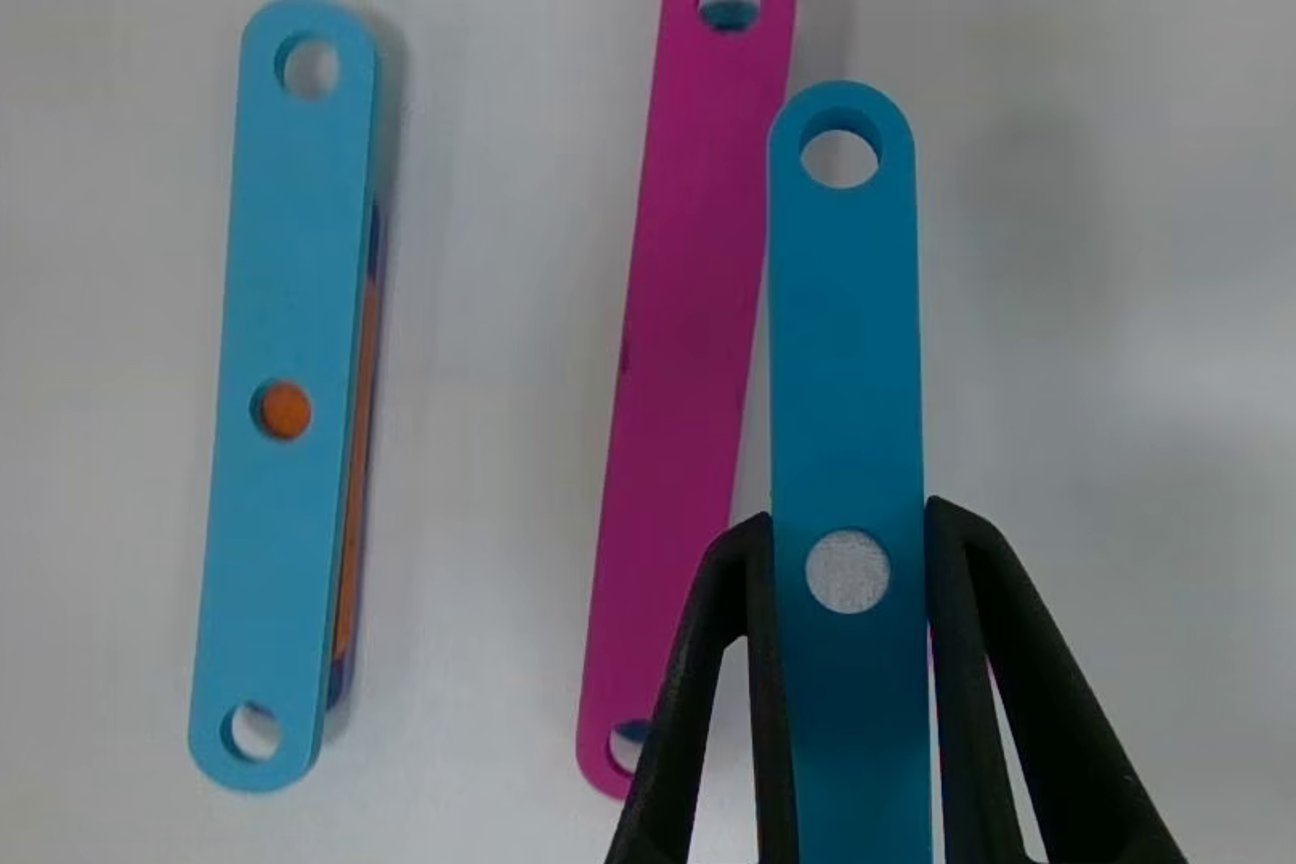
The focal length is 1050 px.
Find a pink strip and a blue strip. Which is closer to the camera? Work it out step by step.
Pink strip: at (680, 403), depth ≈ 15.7 cm
Blue strip: at (847, 403), depth ≈ 12.7 cm
Depths: 12.7 < 15.7
Closer to the camera: blue strip
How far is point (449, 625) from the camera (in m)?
0.173
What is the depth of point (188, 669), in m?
0.175
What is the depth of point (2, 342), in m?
0.169
